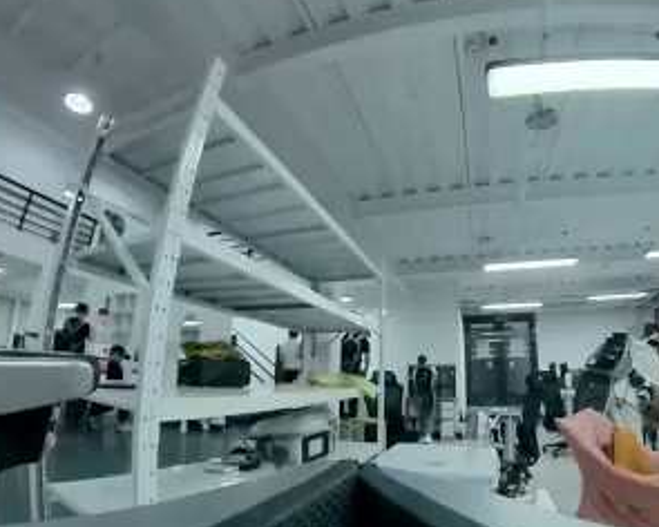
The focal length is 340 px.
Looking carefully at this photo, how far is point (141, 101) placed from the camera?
2284 mm

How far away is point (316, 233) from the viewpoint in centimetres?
183.9

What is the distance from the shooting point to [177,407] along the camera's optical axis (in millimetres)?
725

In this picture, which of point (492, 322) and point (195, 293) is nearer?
point (195, 293)

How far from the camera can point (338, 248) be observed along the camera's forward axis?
2.041m

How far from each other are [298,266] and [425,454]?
4.938 ft

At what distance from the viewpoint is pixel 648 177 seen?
2.384m

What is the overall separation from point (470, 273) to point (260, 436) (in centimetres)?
429.8

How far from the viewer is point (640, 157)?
221.2cm

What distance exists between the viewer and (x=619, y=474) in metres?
0.996

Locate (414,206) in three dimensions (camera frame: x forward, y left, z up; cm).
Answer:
(323.7, -82.9, 57.0)

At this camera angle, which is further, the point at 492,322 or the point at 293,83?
the point at 492,322

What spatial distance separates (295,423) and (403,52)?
7.071ft

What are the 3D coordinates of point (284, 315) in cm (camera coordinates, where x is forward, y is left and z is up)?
(194.2, 26.2, -30.3)

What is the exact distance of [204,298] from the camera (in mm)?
1628

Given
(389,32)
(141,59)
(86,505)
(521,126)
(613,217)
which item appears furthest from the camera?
(613,217)

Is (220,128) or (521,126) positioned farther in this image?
(521,126)

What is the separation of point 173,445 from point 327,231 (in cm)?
302.2

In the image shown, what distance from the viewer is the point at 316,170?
3011mm

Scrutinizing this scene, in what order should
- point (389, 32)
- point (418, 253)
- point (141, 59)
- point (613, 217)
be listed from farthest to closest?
point (418, 253) → point (613, 217) → point (141, 59) → point (389, 32)

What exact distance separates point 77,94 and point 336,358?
2.881 m

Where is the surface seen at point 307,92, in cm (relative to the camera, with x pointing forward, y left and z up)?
(219.2, 16.6, 116.4)

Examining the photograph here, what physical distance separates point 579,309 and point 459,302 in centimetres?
204.4
